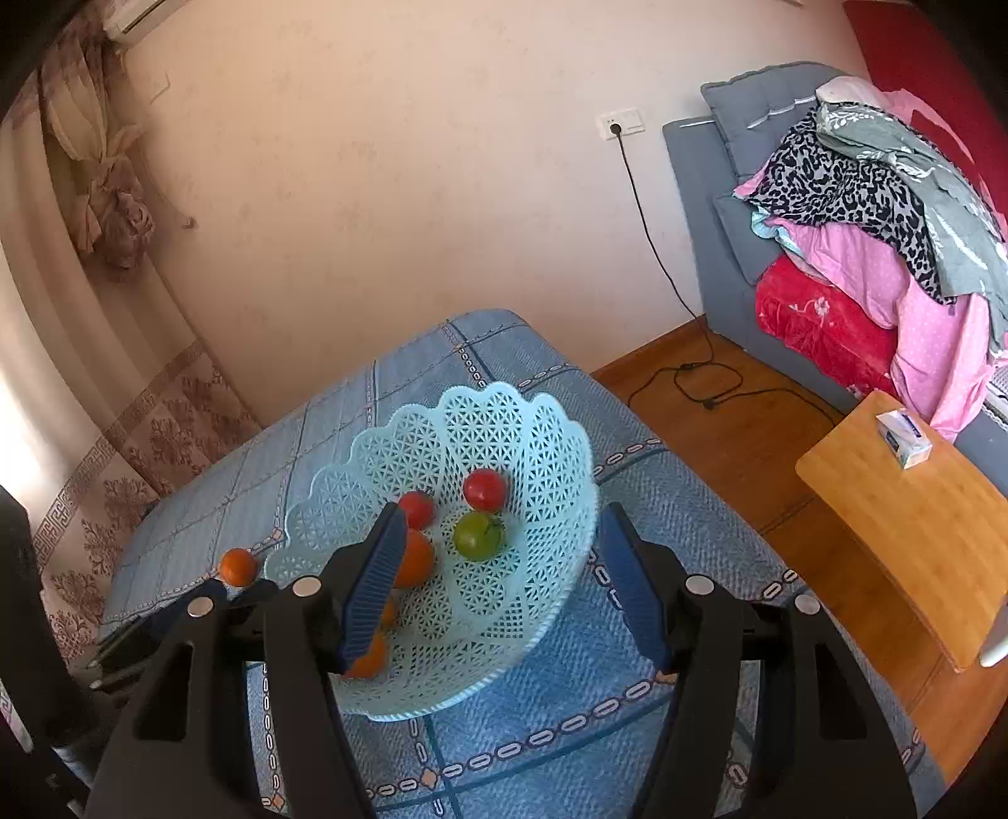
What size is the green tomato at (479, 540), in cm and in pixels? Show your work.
Actual size ≈ 2.8 cm
Edges: (479, 511), (479, 561)
Size in pixels = 561 − 511 = 50 px
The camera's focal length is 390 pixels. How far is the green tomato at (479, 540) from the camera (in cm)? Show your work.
Distance from the camera = focal length × actual size / size in pixels = 390 × 2.8 / 50 = 21.8 cm
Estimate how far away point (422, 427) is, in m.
0.286
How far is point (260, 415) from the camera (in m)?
1.162
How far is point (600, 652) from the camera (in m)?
0.153
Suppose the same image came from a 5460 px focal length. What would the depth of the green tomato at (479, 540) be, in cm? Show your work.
Distance from the camera = focal length × actual size / size in pixels = 5460 × 2.8 / 50 = 305.8 cm
